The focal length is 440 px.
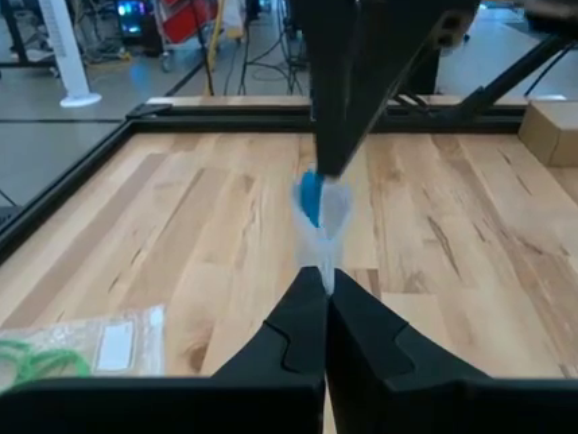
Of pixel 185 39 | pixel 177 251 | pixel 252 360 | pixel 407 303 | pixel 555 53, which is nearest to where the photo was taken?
pixel 252 360

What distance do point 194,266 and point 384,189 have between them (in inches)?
9.51

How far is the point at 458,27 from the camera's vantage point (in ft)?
0.519

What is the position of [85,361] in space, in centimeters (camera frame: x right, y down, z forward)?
(-14.5, 10.3, 30.8)

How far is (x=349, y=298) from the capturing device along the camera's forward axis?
0.087 metres

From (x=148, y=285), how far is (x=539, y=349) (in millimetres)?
315

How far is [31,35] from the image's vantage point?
3979 millimetres

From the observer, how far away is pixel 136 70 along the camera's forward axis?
13.349 ft

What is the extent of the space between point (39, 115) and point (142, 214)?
3144 millimetres

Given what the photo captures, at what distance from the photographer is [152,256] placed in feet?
1.382

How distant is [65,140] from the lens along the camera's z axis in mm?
2671

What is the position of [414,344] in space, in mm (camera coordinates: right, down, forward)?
(19, 20, 68)

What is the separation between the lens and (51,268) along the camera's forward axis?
410 millimetres

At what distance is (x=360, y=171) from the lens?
0.556 m

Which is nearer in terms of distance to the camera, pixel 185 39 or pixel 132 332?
pixel 132 332

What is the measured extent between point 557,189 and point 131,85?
145.15 inches

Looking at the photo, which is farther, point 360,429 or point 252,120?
point 252,120

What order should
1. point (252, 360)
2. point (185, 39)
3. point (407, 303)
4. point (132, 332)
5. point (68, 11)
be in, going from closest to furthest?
1. point (252, 360)
2. point (132, 332)
3. point (407, 303)
4. point (68, 11)
5. point (185, 39)

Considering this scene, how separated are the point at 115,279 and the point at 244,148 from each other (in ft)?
0.969

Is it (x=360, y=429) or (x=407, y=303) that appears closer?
(x=360, y=429)

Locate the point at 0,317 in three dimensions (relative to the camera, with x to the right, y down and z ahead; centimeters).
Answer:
(-23.9, 8.3, 35.7)

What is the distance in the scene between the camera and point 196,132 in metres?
0.690

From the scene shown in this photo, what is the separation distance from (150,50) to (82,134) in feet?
6.194
